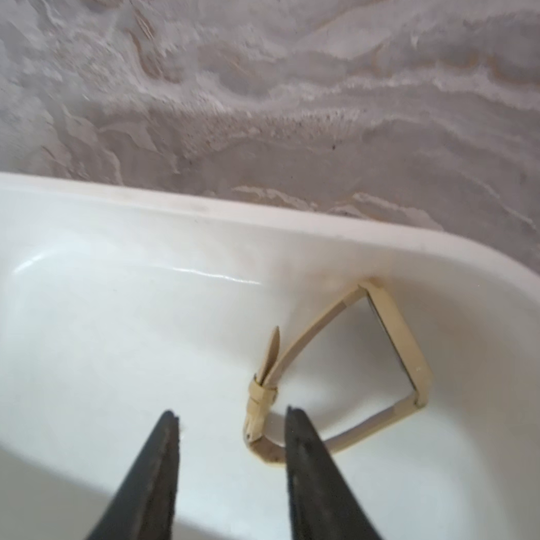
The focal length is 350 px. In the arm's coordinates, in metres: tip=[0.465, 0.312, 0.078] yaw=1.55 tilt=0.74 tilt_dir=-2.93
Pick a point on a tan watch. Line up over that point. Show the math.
Tan watch: at (264, 385)
Spot straight below the gripper: (259, 402)
Gap right in the picture ≈ 0.002 m
Gap up in the picture ≈ 0.006 m
Picture right, in the arm's axes = (cos(yaw), sin(yaw)) = (cos(1.55), sin(1.55)) = (0.021, 1.000)
Picture up, in the arm's axes = (-sin(yaw), cos(yaw)) = (-1.000, 0.021)
Move = gap right × picture right + gap up × picture up = 0.002 × (0.021, 1.000) + 0.006 × (-1.000, 0.021) = (-0.006, 0.002) m
Target = tip + move = (0.465, 0.312) + (-0.006, 0.002) = (0.459, 0.314) m
Distance to move = √((-0.006)² + 0.002²) = 0.006 m
Lined up already (within 0.02 m)? 0.006 < 0.02, so yes
